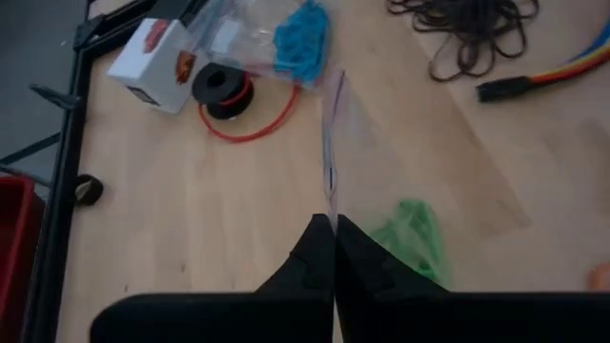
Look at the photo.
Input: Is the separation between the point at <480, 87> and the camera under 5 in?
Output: Nope.
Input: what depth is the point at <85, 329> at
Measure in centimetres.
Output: It's about 32.0 cm away.
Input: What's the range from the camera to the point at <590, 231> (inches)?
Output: Estimated at 8.8 in.
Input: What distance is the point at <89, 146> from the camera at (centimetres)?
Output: The camera is 44.0 cm from the point at <89, 146>.
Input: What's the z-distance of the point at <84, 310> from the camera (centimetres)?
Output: The depth is 32.9 cm.
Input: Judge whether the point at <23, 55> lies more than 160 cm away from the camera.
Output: Yep.
